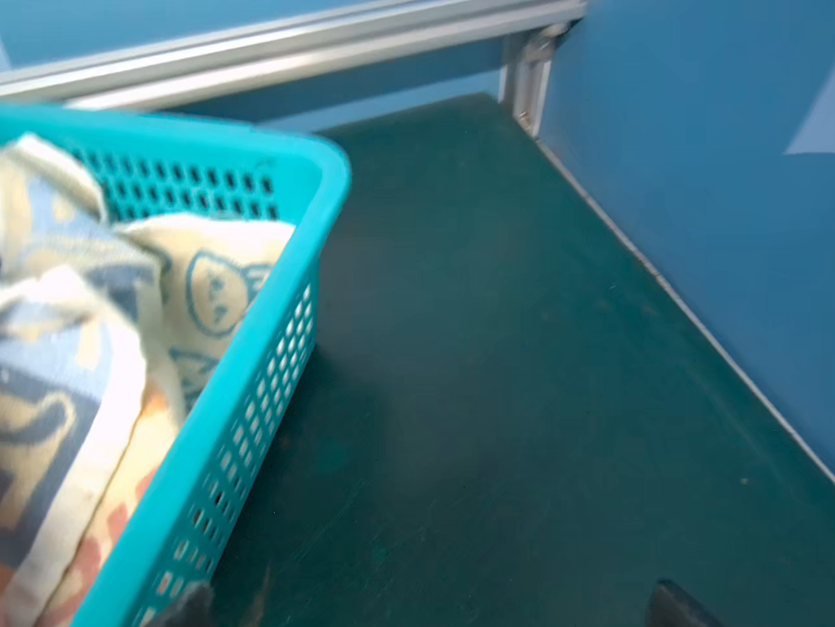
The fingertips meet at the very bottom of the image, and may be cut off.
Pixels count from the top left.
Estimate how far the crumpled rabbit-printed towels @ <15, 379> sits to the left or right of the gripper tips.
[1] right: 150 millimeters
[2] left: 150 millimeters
2
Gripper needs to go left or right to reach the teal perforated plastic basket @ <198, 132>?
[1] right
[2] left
2
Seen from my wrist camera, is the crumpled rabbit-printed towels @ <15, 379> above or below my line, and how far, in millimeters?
up: 8 millimeters
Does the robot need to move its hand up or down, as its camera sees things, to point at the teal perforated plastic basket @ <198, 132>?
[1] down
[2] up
2
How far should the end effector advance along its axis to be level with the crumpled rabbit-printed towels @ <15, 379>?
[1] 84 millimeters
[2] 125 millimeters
1
